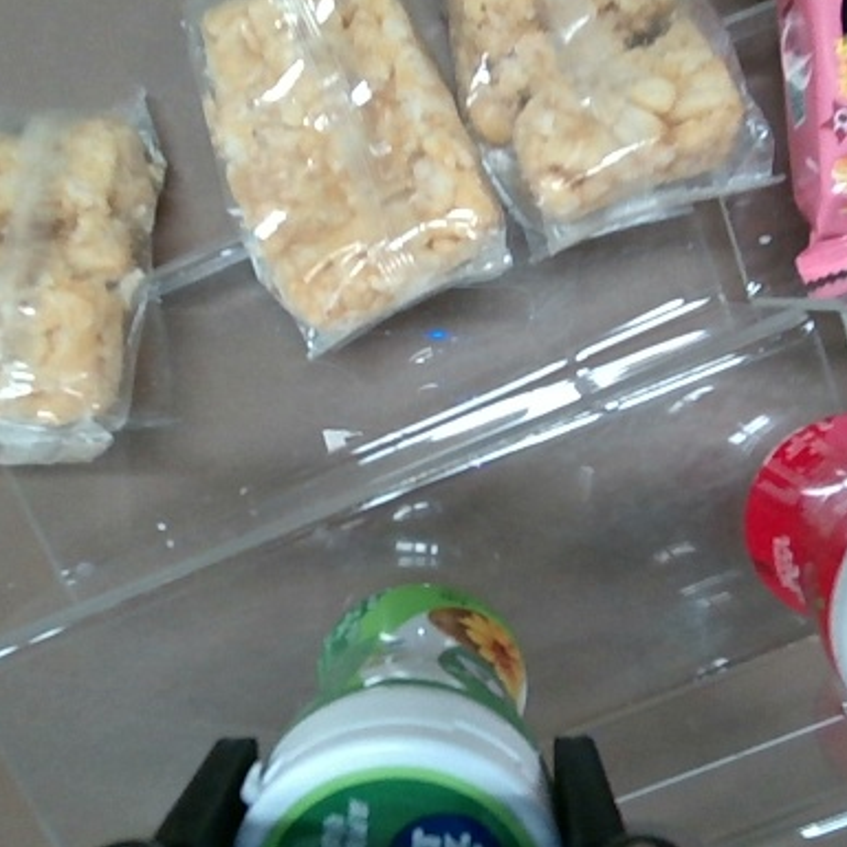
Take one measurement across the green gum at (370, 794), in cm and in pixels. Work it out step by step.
True size ≈ 4.9 cm
Endpoints: (243, 794), (548, 794)
Apparent size = 548 − 243 = 305 px
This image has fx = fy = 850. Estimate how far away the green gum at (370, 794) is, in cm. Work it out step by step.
Distance = focal length × true size / apparent size = 850 × 4.9 / 305 = 13.7 cm
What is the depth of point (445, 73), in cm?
26.3
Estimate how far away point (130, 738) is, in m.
0.30
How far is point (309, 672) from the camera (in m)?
0.30
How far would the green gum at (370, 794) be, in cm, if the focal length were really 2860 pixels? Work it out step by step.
Distance = focal length × true size / apparent size = 2860 × 4.9 / 305 = 45.9 cm
